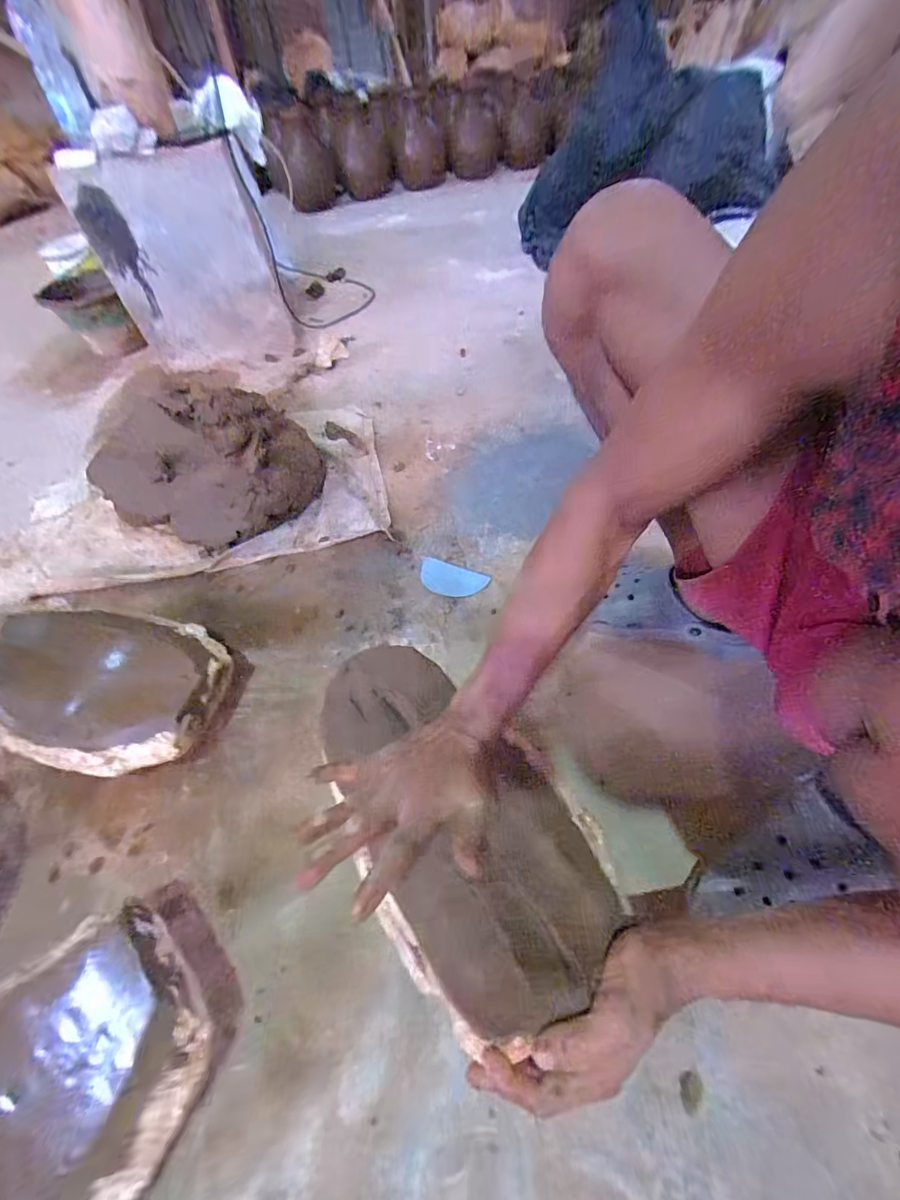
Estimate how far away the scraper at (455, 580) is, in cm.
69.5
